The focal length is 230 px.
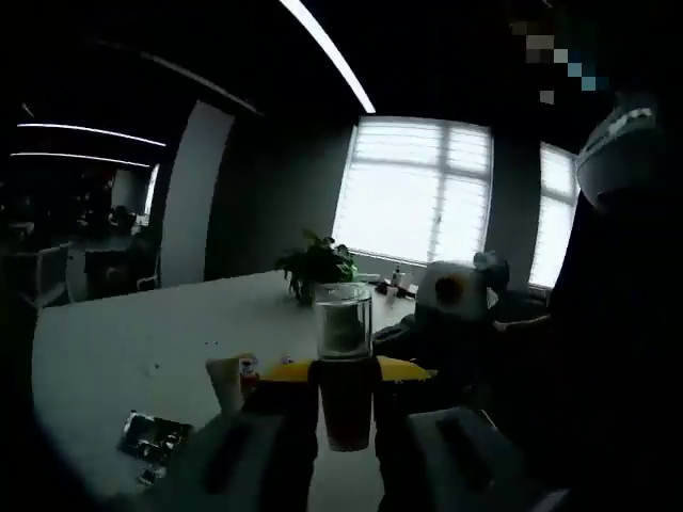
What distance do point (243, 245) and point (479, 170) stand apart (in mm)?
3386

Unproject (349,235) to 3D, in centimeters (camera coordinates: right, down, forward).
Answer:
(4.3, -26.0, 275.2)

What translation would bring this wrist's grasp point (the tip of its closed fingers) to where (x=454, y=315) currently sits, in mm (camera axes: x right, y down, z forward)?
(96, 0, 50)

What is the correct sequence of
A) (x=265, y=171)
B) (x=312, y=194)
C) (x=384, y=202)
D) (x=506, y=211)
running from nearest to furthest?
1. (x=506, y=211)
2. (x=384, y=202)
3. (x=312, y=194)
4. (x=265, y=171)

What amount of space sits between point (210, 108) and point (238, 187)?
142.4cm

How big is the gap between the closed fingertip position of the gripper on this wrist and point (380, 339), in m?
0.082

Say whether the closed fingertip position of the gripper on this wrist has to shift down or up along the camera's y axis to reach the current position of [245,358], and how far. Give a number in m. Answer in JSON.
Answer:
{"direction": "down", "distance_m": 0.128}

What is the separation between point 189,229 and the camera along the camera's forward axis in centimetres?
243.8

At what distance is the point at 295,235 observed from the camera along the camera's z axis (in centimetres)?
291.4

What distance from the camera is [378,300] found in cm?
136.9

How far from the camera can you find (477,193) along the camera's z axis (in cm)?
213.2

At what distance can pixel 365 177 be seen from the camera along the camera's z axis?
263.6cm

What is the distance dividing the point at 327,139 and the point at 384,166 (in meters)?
0.877

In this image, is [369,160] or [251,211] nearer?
[369,160]

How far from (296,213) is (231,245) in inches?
52.46

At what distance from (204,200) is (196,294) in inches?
88.54

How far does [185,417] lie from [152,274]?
5.816 ft

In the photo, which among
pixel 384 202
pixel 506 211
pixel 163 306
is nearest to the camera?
pixel 163 306

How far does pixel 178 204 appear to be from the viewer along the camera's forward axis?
2.197 meters

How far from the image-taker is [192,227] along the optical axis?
2.482 metres

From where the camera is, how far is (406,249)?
250.2 centimetres

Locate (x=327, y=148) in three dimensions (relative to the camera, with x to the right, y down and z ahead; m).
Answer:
(-0.246, -1.407, 2.707)

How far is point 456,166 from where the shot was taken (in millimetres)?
2206

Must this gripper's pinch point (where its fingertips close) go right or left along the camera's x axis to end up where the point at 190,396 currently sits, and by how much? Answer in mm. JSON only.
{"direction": "left", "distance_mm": 349}

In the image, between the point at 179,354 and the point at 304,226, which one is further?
the point at 304,226

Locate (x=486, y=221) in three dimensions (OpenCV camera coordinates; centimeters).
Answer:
(151.9, -38.0, 208.6)
